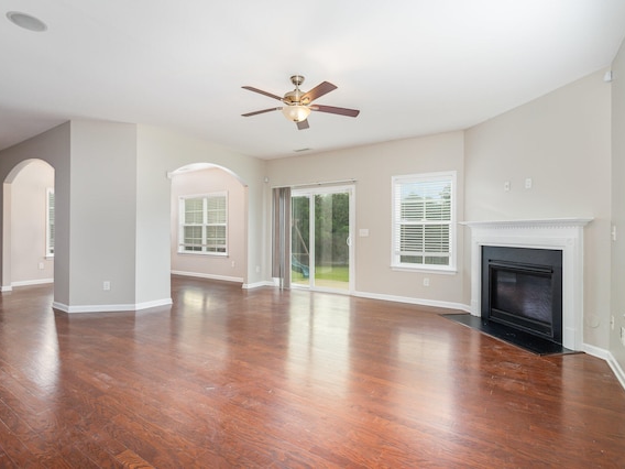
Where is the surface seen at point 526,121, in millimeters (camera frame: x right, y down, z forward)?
(2542, -1342, 4260)

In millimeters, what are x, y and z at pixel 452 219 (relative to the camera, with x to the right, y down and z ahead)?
(2185, -232, 5554)

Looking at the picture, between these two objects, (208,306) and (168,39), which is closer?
(168,39)

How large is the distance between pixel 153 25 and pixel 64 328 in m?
3.59

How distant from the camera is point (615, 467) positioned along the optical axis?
184 cm

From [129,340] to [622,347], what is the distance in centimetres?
456

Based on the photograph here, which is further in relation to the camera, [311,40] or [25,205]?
[25,205]

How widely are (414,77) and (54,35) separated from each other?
3173 millimetres

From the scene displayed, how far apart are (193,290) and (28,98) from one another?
4.10 m

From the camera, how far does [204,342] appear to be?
370 cm

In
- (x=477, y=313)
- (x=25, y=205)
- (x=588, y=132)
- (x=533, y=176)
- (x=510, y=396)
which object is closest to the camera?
(x=510, y=396)

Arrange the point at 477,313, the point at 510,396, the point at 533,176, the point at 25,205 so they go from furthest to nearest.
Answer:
the point at 25,205, the point at 477,313, the point at 533,176, the point at 510,396

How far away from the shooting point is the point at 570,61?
10.7 feet

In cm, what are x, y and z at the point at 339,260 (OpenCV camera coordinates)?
(51, 50, 674)

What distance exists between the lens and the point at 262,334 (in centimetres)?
408

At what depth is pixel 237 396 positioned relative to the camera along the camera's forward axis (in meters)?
2.50

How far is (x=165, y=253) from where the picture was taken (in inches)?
219

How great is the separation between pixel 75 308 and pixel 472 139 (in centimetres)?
625

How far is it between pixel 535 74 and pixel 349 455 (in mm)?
3765

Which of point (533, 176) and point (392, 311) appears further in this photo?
point (392, 311)

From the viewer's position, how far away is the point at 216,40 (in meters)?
2.81

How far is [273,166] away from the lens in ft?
24.8

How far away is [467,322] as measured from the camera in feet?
15.3
